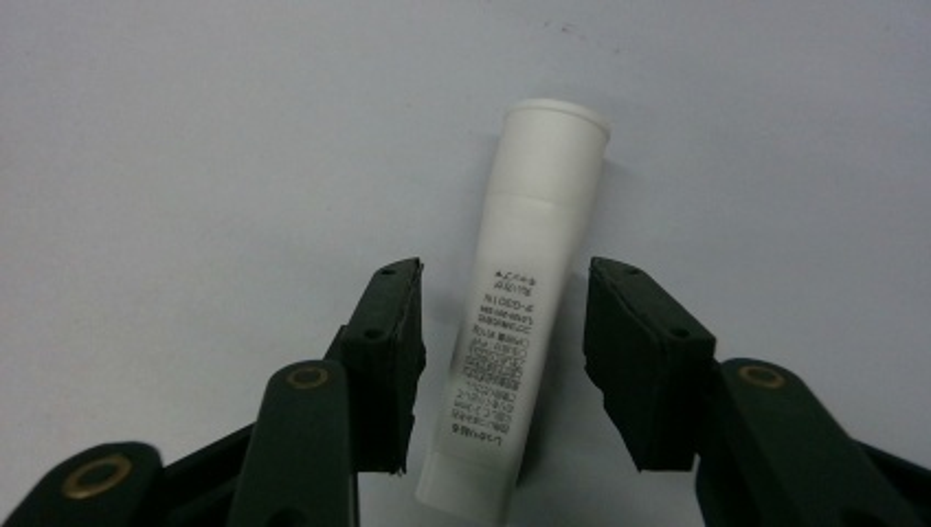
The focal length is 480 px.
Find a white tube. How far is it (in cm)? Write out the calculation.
Pixel: (554, 137)
Endpoints: (470, 297), (551, 319)
Apparent span = √((551 − 470)² + (319 − 297)²) = 84 px
Physical span ≈ 1.7 cm
Depth = focal length × physical span / apparent span = 480 × 1.7 / 84 = 9.7 cm
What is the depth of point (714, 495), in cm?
6.5
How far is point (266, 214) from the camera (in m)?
0.130
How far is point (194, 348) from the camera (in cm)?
12.9
